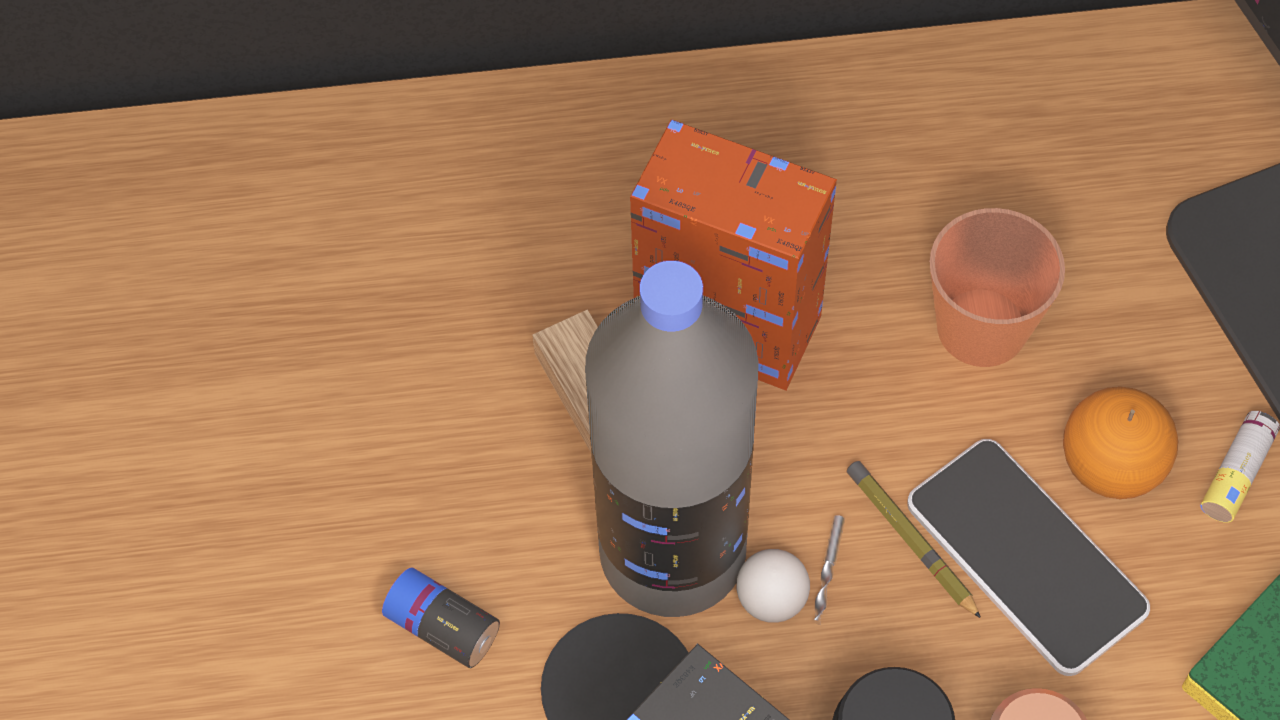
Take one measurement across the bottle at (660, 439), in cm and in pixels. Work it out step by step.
True span ≈ 8.4 cm
Opposite edges: (590, 439), (753, 439)
Span in the image = 753 - 590 = 163 px
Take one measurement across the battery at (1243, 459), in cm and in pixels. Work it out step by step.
True span ≈ 7.4 cm
Opposite edges: (1213, 518), (1266, 414)
Span in the image = √((1266 - 1213)² + (518 - 414)²) = 117 px
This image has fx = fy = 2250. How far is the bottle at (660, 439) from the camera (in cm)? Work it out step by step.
Depth = focal length × true span / span in the image = 2250 × 8.4 / 163 = 116.0 cm
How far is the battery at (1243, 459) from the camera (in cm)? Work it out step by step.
Depth = focal length × true span / span in the image = 2250 × 7.4 / 117 = 142.3 cm
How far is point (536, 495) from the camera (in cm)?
136.1
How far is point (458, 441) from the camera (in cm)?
137.9
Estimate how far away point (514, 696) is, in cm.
130.1
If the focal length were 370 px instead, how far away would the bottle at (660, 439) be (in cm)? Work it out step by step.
Depth = focal length × true span / span in the image = 370 × 8.4 / 163 = 19.1 cm
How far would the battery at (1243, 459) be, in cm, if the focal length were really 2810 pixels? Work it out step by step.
Depth = focal length × true span / span in the image = 2810 × 7.4 / 117 = 177.7 cm
